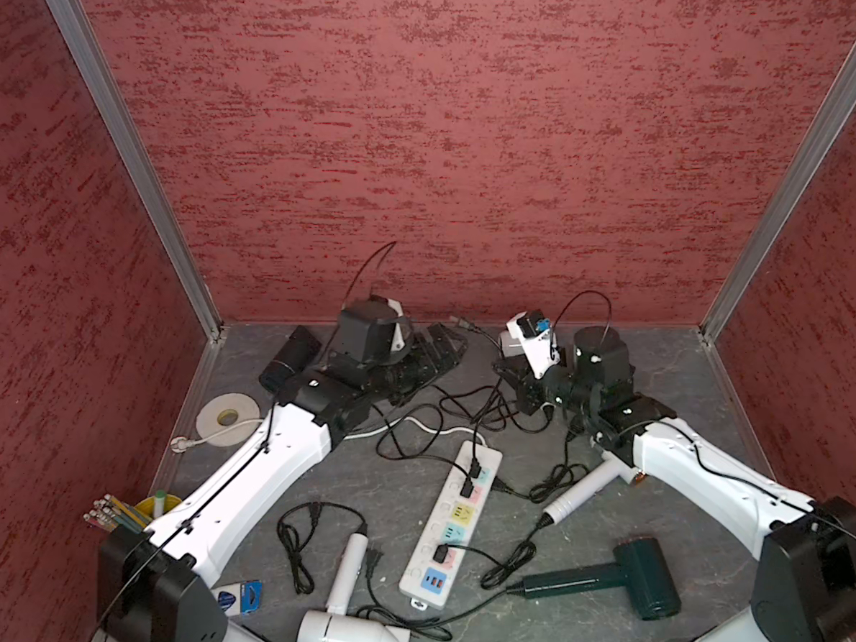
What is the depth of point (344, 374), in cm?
59.5
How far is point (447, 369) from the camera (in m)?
0.686
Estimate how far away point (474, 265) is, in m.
1.127
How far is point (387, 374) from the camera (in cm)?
64.5
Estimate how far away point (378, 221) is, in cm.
104.1
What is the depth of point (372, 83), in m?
0.839
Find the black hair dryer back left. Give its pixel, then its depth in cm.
(281, 373), 107.4 cm
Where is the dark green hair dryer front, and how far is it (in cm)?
(639, 562), 83.5 cm
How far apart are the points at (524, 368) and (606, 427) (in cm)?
15.7
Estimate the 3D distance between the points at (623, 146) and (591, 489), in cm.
61.4
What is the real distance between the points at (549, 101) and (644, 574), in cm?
78.2
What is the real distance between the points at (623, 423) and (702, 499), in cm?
11.9
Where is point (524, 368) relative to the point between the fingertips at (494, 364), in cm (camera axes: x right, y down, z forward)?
3.5, 0.8, -8.3
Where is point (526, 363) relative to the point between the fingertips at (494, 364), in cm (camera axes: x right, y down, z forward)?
3.5, 0.1, -9.3
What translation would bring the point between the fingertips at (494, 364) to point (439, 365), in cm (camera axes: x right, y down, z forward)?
-8.7, 0.5, -14.5
